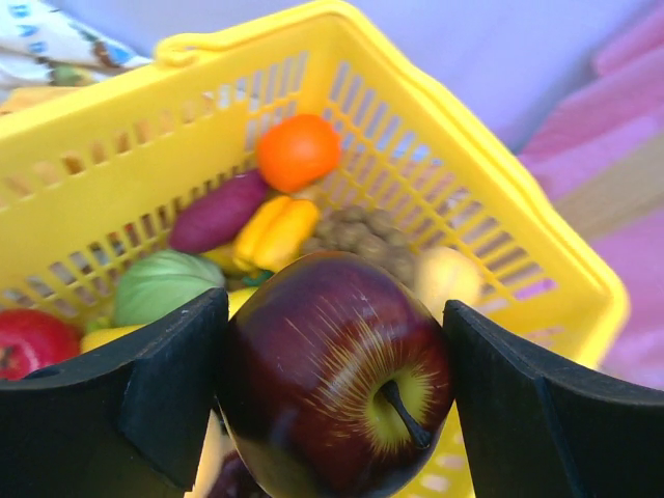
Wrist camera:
Question: Identify the one closer to the camera: the food at (342,331) or the orange.
Answer: the food

Question: Give an estimate of the distance between the orange at (301,149) and the food at (342,331). Measure in centimeters.
Answer: 26.1 centimeters

Question: How wide does the orange measure in centimeters?
Answer: 7.6 centimeters

